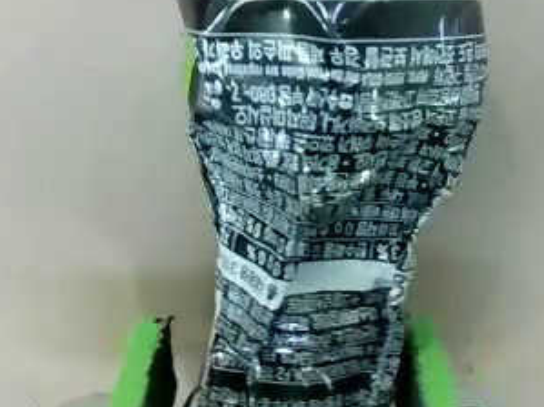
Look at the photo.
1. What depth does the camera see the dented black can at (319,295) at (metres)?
0.114 metres or so.
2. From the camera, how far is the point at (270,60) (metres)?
0.100 metres or so.
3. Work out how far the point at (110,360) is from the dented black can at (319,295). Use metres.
It comes to 0.084 metres.
